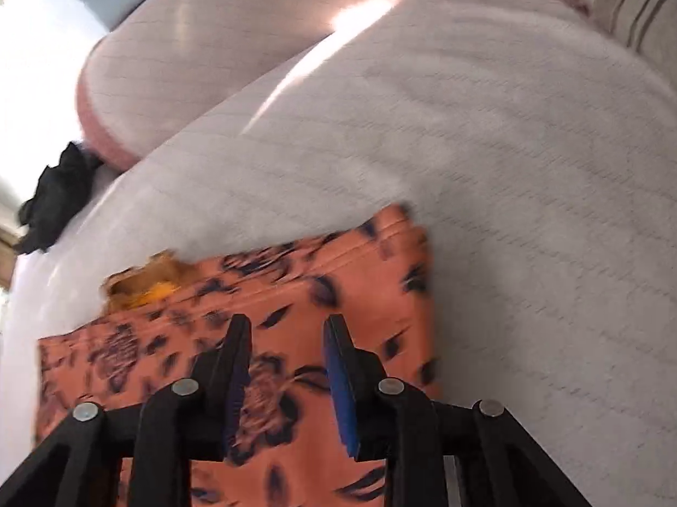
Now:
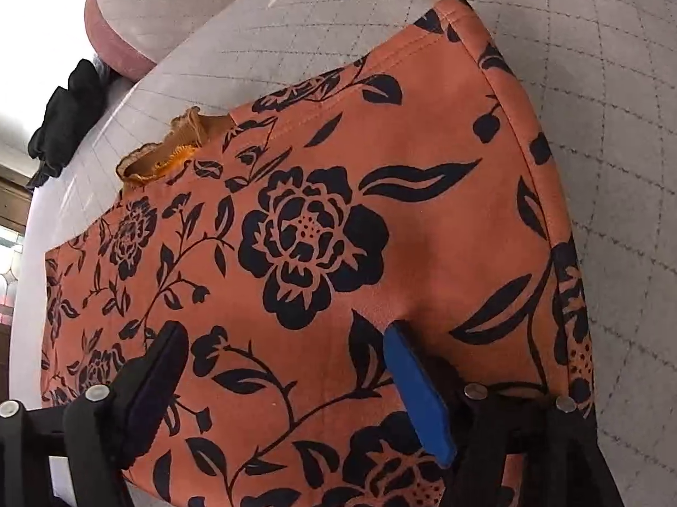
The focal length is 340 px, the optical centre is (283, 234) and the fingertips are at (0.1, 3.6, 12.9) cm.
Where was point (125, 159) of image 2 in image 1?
[111, 277]
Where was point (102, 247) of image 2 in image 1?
[91, 356]
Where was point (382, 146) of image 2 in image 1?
[316, 345]
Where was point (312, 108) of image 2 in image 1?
[268, 288]
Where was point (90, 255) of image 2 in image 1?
[80, 358]
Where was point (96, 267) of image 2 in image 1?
[87, 372]
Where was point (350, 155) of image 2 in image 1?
[292, 346]
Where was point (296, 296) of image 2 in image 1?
[241, 443]
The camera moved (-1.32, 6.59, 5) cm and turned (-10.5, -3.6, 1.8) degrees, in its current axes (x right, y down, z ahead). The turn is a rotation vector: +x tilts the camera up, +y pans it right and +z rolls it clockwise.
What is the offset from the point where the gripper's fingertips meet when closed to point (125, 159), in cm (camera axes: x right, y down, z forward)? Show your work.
In image 1: (111, 277)
Lens distortion: too large to triangulate
Estimated depth ≈ 30.4 cm
Right of the camera ≈ -15.7 cm
Down from the camera ≈ -7.5 cm
From the fingertips = (right, down, depth) − fingertips = (-15.7, -7.5, 30.4) − (0.1, 3.6, 12.9) = (-15.8, -11.1, 17.5) cm
Between the fingers? no
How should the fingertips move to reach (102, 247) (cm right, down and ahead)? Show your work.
In image 1: (91, 356)
Lens distortion: too large to triangulate
Estimated depth ≈ 28.3 cm
Right of the camera ≈ -16.8 cm
Down from the camera ≈ 1.2 cm
From the fingertips = (right, down, depth) − fingertips = (-16.8, 1.2, 28.3) − (0.1, 3.6, 12.9) = (-16.9, -2.4, 15.4) cm
Between the fingers? no
